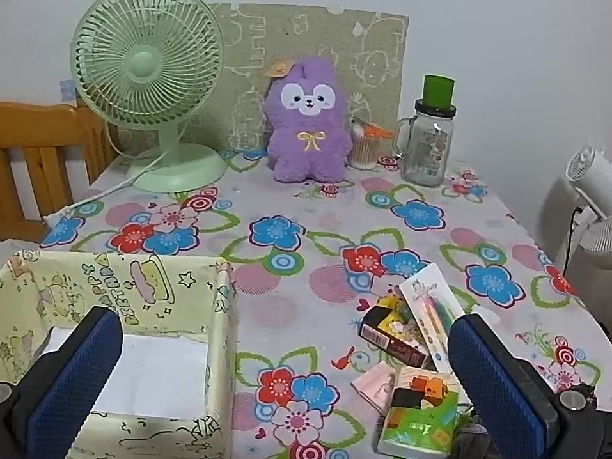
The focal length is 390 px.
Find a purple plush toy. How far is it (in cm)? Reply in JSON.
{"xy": [304, 104], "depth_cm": 63.6}
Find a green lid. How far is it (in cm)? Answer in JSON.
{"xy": [436, 87], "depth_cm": 58.9}
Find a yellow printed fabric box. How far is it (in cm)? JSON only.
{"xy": [158, 424], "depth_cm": 17.1}
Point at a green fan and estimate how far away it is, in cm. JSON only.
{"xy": [148, 41], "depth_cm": 46.6}
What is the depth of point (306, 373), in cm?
32.1
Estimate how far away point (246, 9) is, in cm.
65.1
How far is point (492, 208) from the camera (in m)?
0.59
